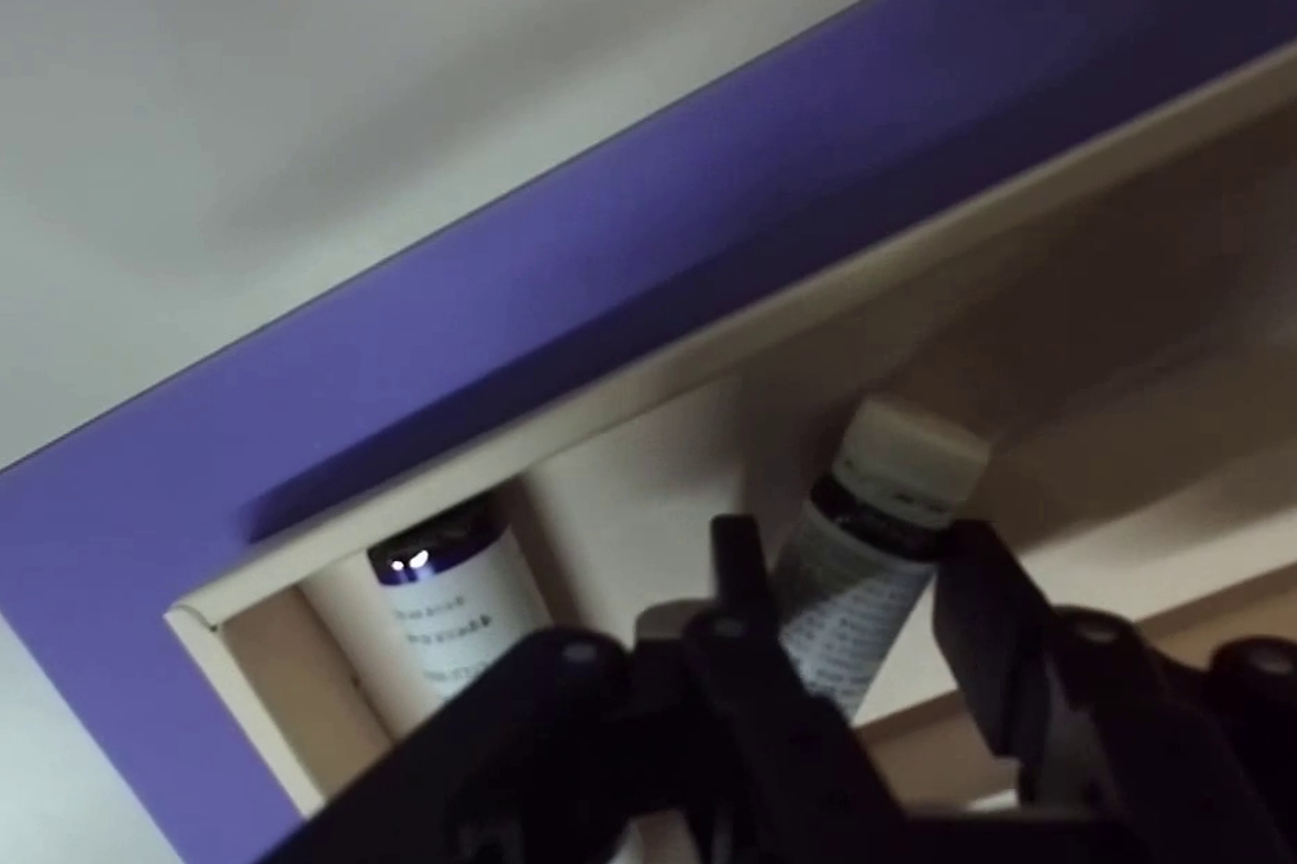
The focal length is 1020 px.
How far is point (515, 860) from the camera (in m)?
0.102
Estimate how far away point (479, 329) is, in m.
0.177
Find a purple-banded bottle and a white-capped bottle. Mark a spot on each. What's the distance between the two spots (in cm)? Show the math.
Purple-banded bottle: at (458, 599), depth ≈ 16.9 cm
White-capped bottle: at (854, 599), depth ≈ 15.9 cm
Offset in the image plane ≈ 6.4 cm
Depth offset = 16.9 − 15.9 = 1.0 cm
Total distance = √(offset in the image plane² + depth offset²) = √(6.4² + 1.0²) = 6.5 cm
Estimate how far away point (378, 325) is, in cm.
17.9
